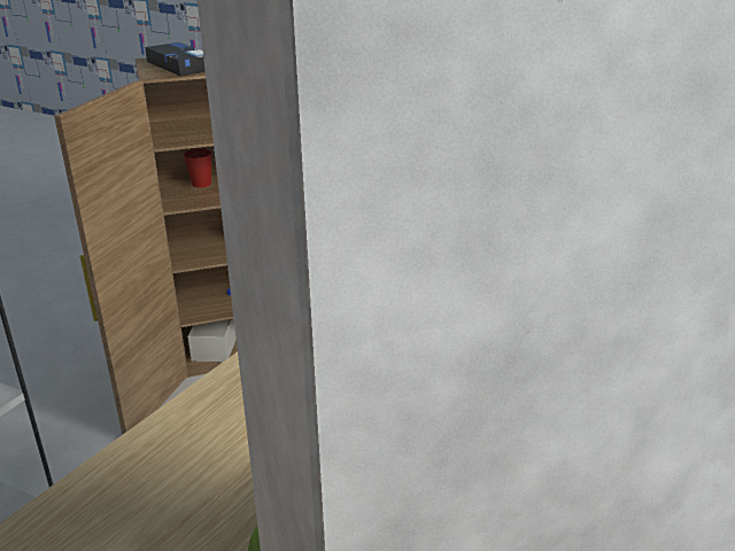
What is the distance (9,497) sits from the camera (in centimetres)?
177.0

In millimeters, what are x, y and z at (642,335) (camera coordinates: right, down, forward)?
(117, 26, 327)

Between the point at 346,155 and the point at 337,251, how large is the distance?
3.3cm

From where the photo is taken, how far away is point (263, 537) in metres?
0.507

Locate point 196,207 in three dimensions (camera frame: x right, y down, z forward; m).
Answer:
(-0.426, -0.171, 1.973)

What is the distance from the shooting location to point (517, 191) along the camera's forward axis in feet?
0.889

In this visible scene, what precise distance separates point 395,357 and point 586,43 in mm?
127

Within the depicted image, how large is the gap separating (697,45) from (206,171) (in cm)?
188.7

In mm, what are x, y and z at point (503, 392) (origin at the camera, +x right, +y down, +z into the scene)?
(55, 47, 313)

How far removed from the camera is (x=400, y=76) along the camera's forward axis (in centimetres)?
23.7

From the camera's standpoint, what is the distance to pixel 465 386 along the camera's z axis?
305 mm

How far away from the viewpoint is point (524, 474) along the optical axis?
341 mm

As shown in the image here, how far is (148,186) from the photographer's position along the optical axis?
6.144 ft

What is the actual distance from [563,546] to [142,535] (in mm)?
428

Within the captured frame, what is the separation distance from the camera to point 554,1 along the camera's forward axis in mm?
243

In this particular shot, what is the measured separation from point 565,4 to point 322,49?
3.19 inches

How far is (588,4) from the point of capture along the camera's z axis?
0.247 meters
